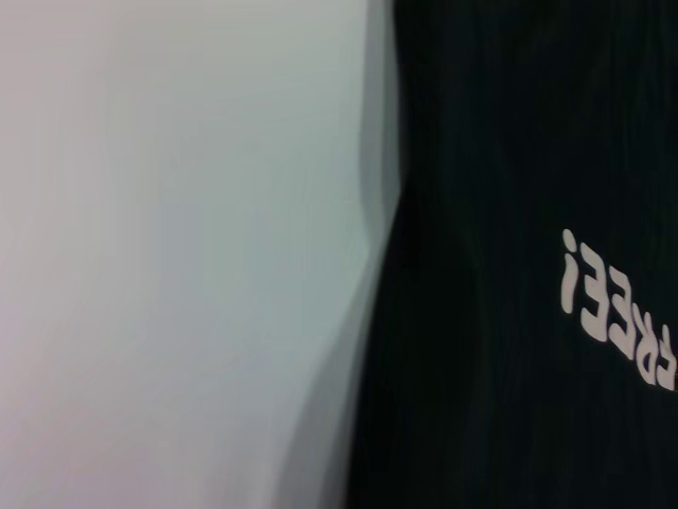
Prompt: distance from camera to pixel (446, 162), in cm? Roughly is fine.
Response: Approximately 26 cm.

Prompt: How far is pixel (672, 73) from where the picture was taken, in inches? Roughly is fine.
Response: Pixel (672, 73) sits about 23 in away.

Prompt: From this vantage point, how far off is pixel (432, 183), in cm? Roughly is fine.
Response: Estimated at 25 cm.

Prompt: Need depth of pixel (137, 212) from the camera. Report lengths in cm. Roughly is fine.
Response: Looks like 16 cm.

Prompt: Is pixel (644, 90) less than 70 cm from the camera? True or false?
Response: True.

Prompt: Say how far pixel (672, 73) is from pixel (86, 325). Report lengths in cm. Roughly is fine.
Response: About 58 cm apart.

